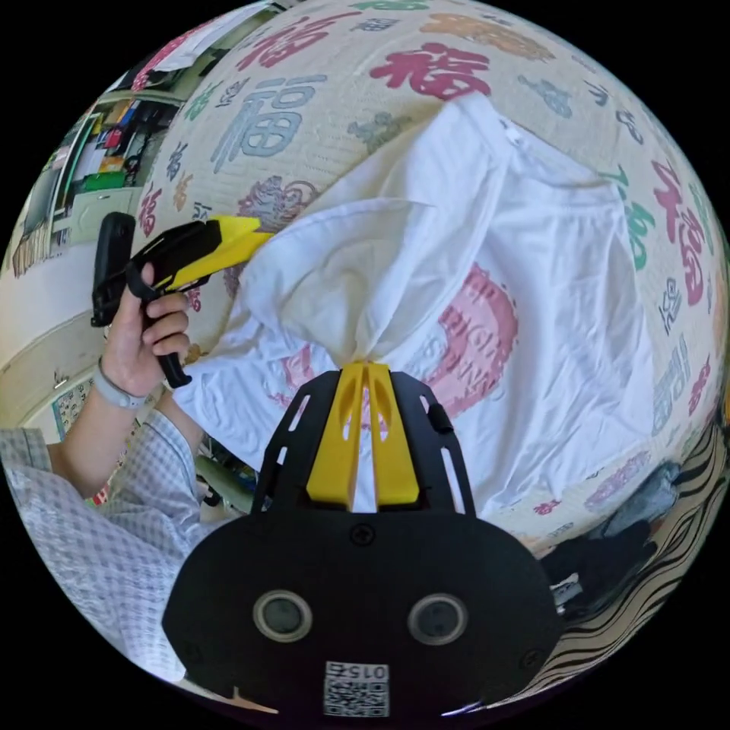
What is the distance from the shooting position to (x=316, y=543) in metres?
0.042

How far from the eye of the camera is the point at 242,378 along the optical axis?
0.639 ft

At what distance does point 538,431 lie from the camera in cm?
12.1
